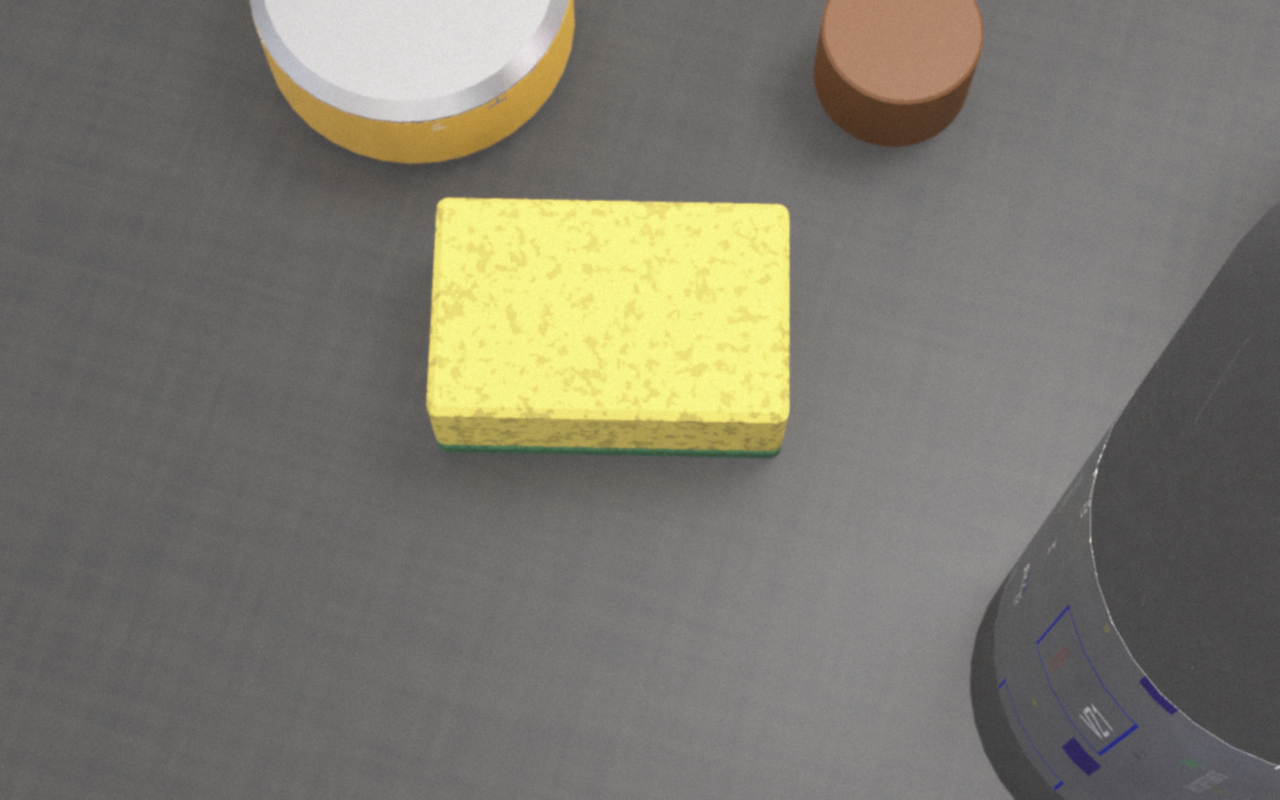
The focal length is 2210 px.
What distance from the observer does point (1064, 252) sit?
23.28 inches

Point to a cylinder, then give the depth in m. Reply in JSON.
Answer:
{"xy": [896, 66], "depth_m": 0.576}

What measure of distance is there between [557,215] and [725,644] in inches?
4.58

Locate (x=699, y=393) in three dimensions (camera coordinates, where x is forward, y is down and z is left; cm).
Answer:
(54.3, -0.2, -1.5)

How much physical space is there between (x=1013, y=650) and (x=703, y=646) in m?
0.095

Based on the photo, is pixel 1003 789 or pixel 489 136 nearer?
pixel 1003 789

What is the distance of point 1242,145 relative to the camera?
60.1cm

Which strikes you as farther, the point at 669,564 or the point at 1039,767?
the point at 669,564

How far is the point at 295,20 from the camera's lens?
22.56 inches

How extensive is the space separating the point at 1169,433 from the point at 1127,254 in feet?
0.826

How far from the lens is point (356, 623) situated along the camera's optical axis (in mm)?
560

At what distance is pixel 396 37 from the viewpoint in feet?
1.875

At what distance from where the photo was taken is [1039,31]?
611 mm

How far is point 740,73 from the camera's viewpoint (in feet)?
1.992

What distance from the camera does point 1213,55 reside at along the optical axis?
60.9 cm

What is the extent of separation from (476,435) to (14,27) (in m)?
0.181

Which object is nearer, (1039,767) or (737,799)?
(1039,767)

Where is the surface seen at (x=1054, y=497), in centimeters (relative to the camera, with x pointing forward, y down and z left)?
(57.1, 2.5, -10.7)
